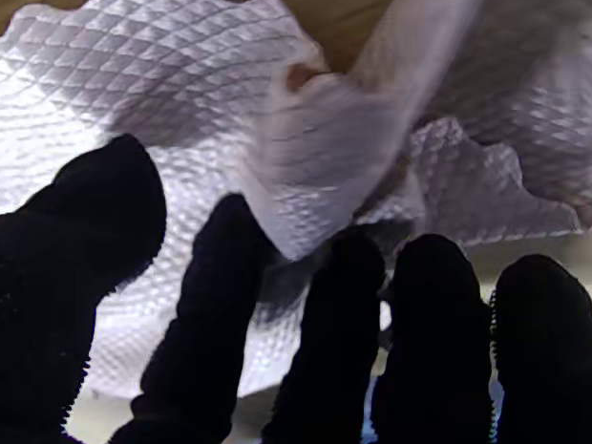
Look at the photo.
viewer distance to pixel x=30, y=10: 3.7 inches
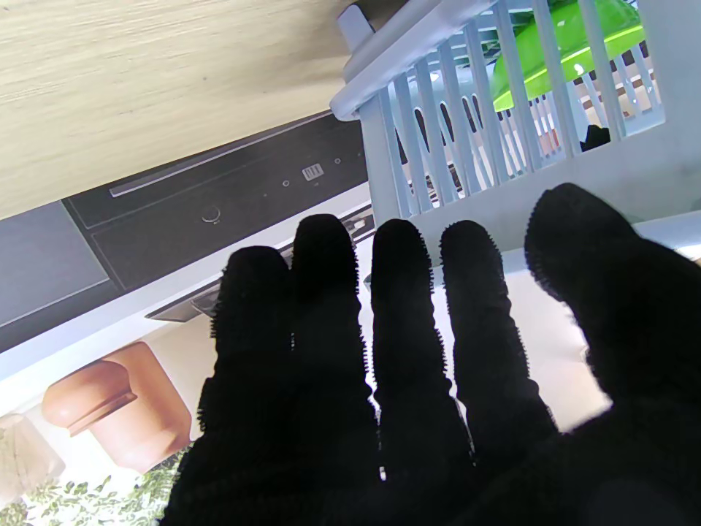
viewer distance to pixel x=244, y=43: 11.0 inches
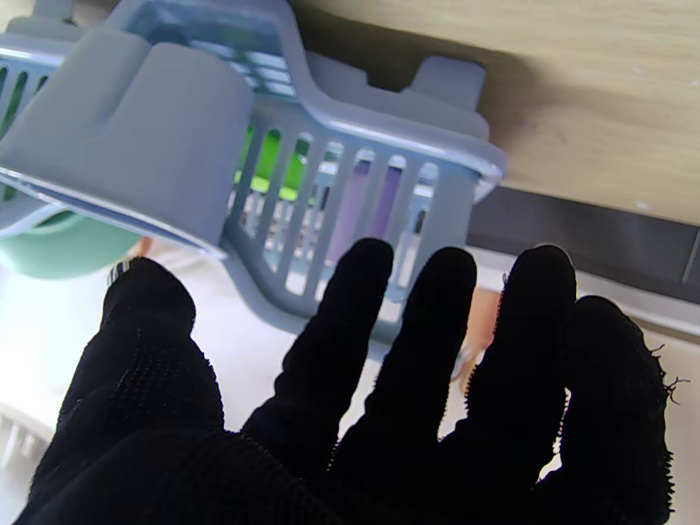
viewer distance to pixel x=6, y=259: 11.8 inches
